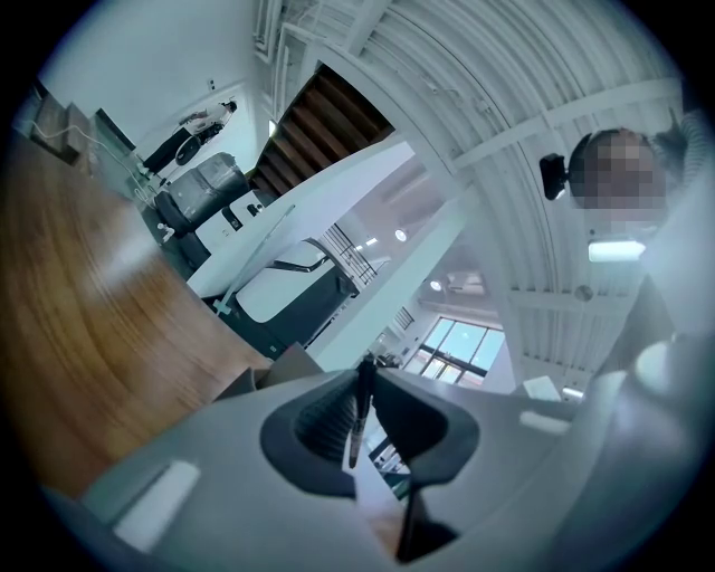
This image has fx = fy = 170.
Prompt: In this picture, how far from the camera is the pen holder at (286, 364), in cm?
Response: About 24.7 cm.

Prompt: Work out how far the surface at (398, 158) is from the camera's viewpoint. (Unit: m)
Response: It's roughly 1.871 m from the lens.

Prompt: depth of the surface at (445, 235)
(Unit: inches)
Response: The surface at (445, 235) sits about 49.2 in away.

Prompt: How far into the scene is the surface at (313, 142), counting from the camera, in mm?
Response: 1802 mm or so.

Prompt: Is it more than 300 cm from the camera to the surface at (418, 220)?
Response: yes

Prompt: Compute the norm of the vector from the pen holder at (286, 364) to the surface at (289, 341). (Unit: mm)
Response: ~1053 mm

